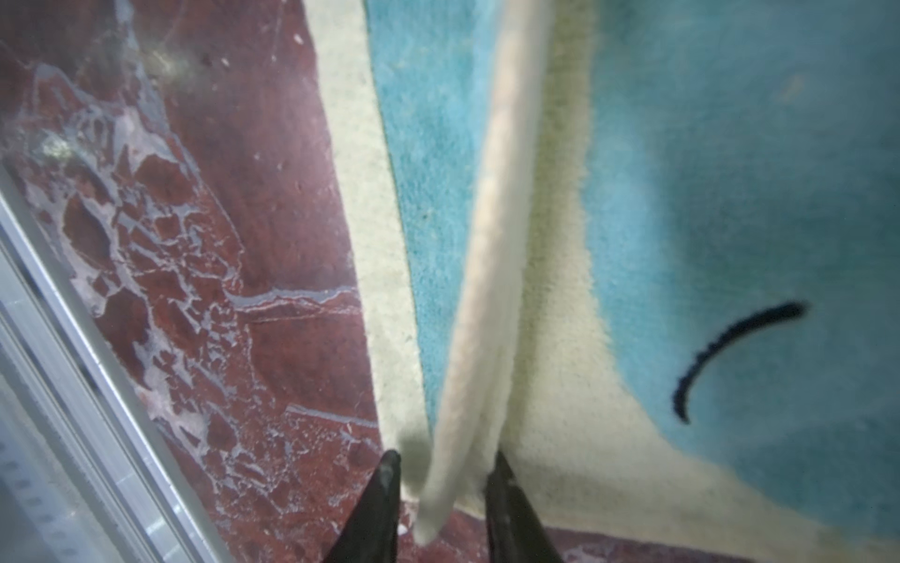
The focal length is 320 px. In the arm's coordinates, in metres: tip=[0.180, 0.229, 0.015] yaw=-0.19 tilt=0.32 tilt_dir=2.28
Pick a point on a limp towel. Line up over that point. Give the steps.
Limp towel: pixel (730, 170)
Spot straight below the gripper: (436, 459)
Offset right in the image ≈ 0.057 m
Offset up in the image ≈ 0.076 m
Image right, in the arm's axes = (cos(yaw), sin(yaw)) = (cos(-0.19), sin(-0.19)) = (0.982, -0.189)
Image up, in the arm's axes = (-sin(yaw), cos(yaw)) = (0.189, 0.982)
Move = offset right * image right + offset up * image up = 0.057 * (0.982, -0.189) + 0.076 * (0.189, 0.982) = (0.070, 0.064) m
Goal = tip + move = (0.180, 0.229) + (0.070, 0.064) = (0.250, 0.293) m
Distance to move = sqrt(0.070^2 + 0.064^2) = 0.095 m
Lined up to begin with (within 0.02 m)? 0.095 >= 0.02, so no
